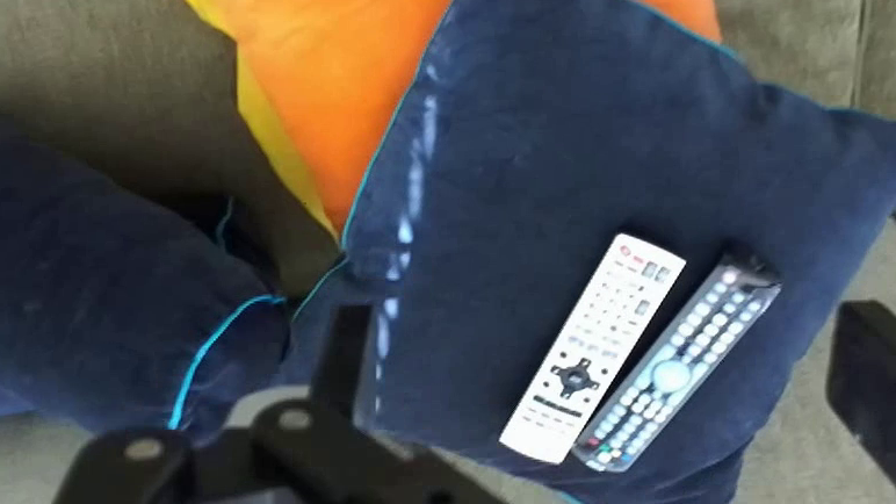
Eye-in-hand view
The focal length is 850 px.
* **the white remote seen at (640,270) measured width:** 2.0 in
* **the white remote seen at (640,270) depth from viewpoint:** 22.6 in
